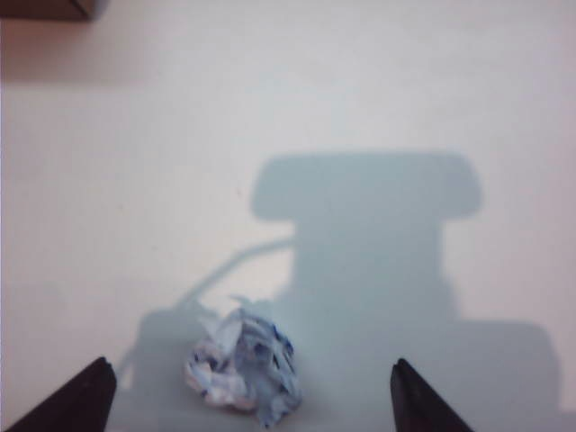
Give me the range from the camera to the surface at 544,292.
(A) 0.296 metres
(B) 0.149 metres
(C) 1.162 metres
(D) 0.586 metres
B
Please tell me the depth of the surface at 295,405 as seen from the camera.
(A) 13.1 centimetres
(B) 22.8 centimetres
A
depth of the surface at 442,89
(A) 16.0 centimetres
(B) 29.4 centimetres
A
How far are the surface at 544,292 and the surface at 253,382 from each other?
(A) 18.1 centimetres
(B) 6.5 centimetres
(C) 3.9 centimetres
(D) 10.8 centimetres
D
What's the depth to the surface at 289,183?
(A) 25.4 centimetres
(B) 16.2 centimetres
B
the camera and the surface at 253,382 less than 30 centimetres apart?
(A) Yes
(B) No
A
